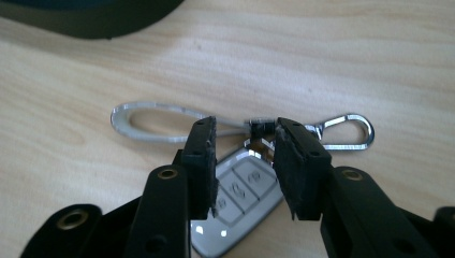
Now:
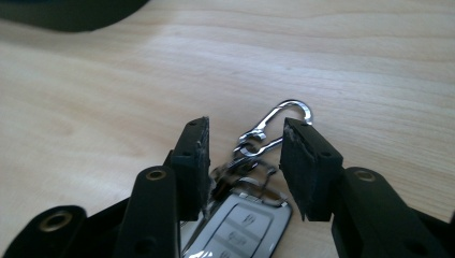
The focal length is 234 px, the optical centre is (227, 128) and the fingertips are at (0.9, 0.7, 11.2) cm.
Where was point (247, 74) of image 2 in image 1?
[268, 94]
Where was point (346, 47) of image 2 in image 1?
[368, 73]
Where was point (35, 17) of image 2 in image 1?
[55, 23]
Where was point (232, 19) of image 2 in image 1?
[255, 37]
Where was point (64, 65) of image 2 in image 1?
[81, 72]
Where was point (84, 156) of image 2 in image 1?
[96, 167]
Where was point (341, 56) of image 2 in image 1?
[363, 81]
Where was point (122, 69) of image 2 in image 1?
[141, 80]
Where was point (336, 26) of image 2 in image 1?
[359, 51]
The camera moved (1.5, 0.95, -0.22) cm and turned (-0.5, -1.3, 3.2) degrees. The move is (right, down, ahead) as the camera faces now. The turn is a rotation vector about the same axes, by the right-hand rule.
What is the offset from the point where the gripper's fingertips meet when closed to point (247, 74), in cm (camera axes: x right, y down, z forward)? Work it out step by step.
Same point in image 1: (268, 94)
Lens distortion: small
Without the rotation = (268, 94) rotated by (0.5, 1.3, -3.2) degrees = (272, 89)
Parallax in x = 272 - 247 = 25 px
Pixels from centre = 272 - 227 = 45 px
Depth = (focal length × move right - pixels from centre × move ahead) / parallax = (234 × 1.5 - 45 × (-0.22)) / 25 = (351 - (-9.9)) / 25 = 360.9 / 25 = 14.4 cm
Right of the camera = (x - centre x) × depth / focal length = (247 - 227) × 14.4 / 234 = 1.2 cm
Down from the camera = (y - centre y) × depth / focal length = (74 - 128) × 14.4 / 234 = -3.3 cm
From the fingertips = (right, down, depth) - fingertips = (1.2, -3.3, 14.4) - (0.9, 0.7, 11.2) = (0.3, -4.0, 3.2) cm
If I closed now, would that point be between the fingertips? no
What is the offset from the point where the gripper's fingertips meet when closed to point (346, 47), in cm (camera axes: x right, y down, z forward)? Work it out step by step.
Same point in image 1: (368, 73)
Lens distortion: small
Without the rotation = (368, 73) rotated by (0.5, 1.3, -3.2) degrees = (372, 62)
Parallax in x = 372 - 346 = 26 px
Pixels from centre = 372 - 227 = 145 px
Depth = (focal length × move right - pixels from centre × move ahead) / parallax = (234 × 1.5 - 145 × (-0.22)) / 26 = (351 - (-31.9)) / 26 = 382.9 / 26 = 14.7 cm
Right of the camera = (x - centre x) × depth / focal length = (346 - 227) × 14.7 / 234 = 7.5 cm
Down from the camera = (y - centre y) × depth / focal length = (47 - 128) × 14.7 / 234 = -5.1 cm
From the fingertips = (right, down, depth) - fingertips = (7.5, -5.1, 14.7) - (0.9, 0.7, 11.2) = (6.6, -5.8, 3.5) cm
If I closed now, would that point be between the fingertips? no
